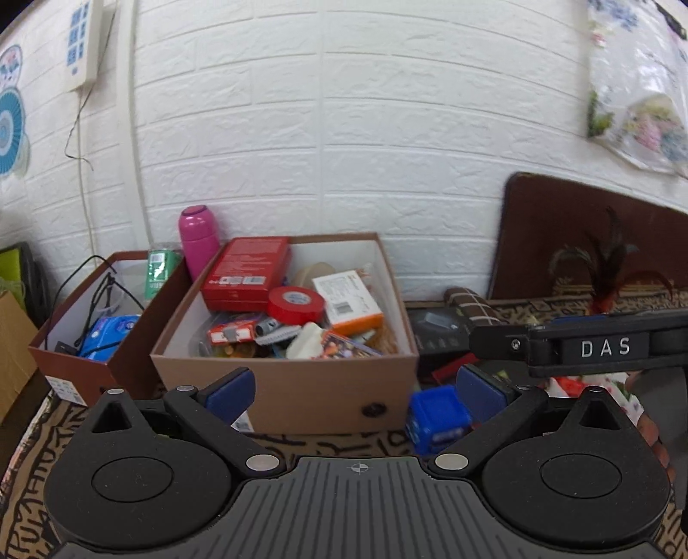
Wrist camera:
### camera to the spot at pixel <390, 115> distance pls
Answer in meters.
0.442

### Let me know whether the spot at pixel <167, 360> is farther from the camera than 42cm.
No

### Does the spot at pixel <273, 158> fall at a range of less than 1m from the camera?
Yes

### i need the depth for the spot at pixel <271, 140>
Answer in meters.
0.449

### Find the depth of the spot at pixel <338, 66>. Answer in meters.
0.397

